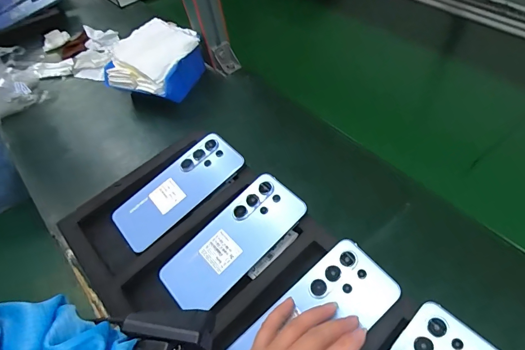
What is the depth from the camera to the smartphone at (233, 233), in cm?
40.1
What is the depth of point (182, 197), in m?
0.453
